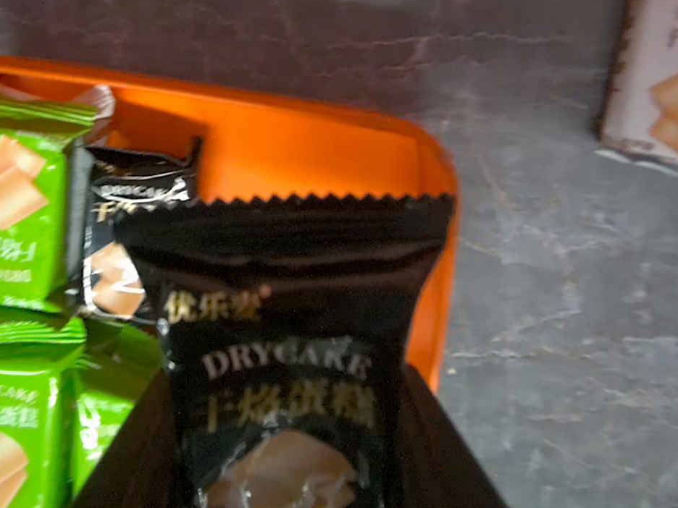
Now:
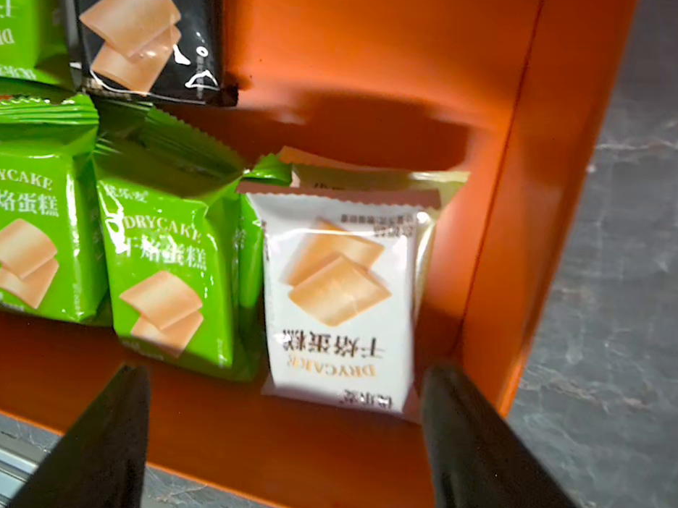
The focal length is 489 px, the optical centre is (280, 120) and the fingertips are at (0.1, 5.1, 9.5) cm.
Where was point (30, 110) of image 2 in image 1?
[27, 331]
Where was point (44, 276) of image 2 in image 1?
[9, 488]
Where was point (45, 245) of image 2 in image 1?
[17, 457]
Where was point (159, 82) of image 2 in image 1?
[141, 309]
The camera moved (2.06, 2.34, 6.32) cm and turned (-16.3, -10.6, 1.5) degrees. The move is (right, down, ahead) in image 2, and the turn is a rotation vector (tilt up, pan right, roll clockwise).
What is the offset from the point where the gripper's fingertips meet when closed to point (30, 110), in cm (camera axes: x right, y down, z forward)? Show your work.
In image 1: (27, 331)
Lens distortion: small
With the camera's turn undone = (27, 331) rotated by (16.3, 10.6, -1.5) degrees = (150, 176)
Parallax in x = 150 - 30 = 120 px
Pixels from centre = 150 - 280 = -130 px
Depth = (focal length * move right - pixels from centre * move ahead) / parallax = (489 * 2.06 - (-130) * 6.32) / 120 = (1007.34 - (-821.6)) / 120 = 1828.94 / 120 = 15.2 cm
Right of the camera = (x - centre x) * depth / focal length = (30 - 280) * 15.2 / 489 = -7.8 cm
Down from the camera = (y - centre y) * depth / focal length = (110 - 120) * 15.2 / 489 = -0.3 cm
From the fingertips = (right, down, depth) - fingertips = (-7.8, -0.3, 15.2) - (0.1, 5.1, 9.5) = (-7.9, -5.4, 5.7) cm
If I closed now, would that point be between the fingertips? no
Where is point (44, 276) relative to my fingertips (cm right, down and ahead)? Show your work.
In image 1: (9, 488)
Lens distortion: small
With the camera's turn undone = (9, 488) rotated by (16.3, 10.6, -1.5) degrees = (152, 292)
Parallax in x = 152 - 44 = 108 px
Pixels from centre = 152 - 280 = -128 px
Depth = (focal length * move right - pixels from centre * move ahead) / parallax = (489 * 2.06 - (-128) * 6.32) / 108 = (1007.34 - (-808.96)) / 108 = 1816.3 / 108 = 16.8 cm
Right of the camera: about -8.2 cm
Down from the camera: about 5.1 cm
From the fingertips = (right, down, depth) - fingertips = (-8.2, 5.1, 16.8) - (0.1, 5.1, 9.5) = (-8.3, 0.0, 7.3) cm
If I closed now, would that point be between the fingertips? no
